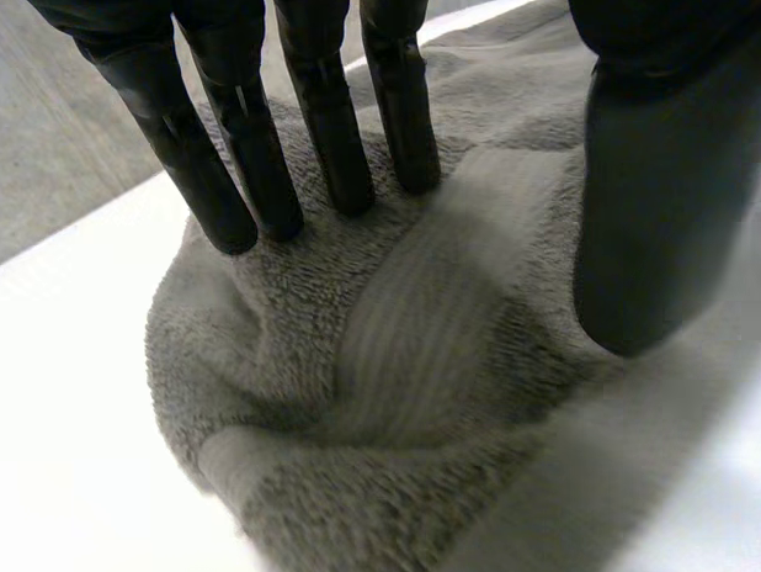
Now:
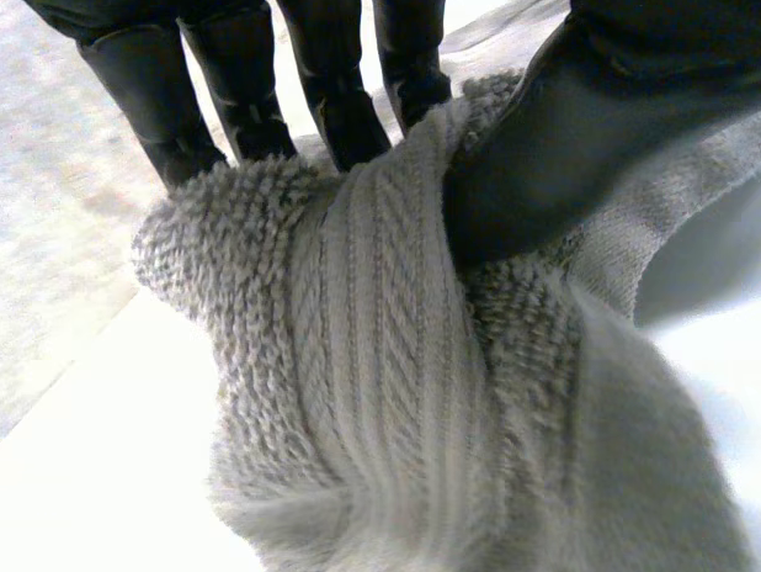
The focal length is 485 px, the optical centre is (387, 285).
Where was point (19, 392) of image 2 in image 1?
out of view
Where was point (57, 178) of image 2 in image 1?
[48, 69]
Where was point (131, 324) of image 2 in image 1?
[82, 233]
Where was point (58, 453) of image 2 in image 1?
out of view
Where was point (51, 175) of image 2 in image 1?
[42, 64]
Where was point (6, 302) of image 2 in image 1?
out of view
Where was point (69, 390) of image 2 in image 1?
[0, 278]
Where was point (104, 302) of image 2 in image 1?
[62, 205]
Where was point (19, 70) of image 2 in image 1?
out of view
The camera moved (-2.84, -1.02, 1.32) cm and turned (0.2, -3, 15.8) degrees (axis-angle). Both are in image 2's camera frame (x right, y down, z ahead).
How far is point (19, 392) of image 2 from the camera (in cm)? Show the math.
In image 1: out of view, so can't triangulate
Depth: about 56.4 cm
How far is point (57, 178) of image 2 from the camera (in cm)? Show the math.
In image 1: (48, 69)
Lens distortion: small
With the camera's turn undone = (48, 69) rotated by (-0.2, 3, -15.8) degrees = (41, 172)
Shift in x = 41 - 57 = -16 px
Pixels from centre = 41 - 387 = -346 px
Depth = (focal length * move right - pixels from centre * move ahead) / shift = (485 * (-2.84) - (-346) * 1.32) / (-16) = (-1377.4 - (-456.72)) / (-16) = -920.68 / (-16) = 57.5 cm
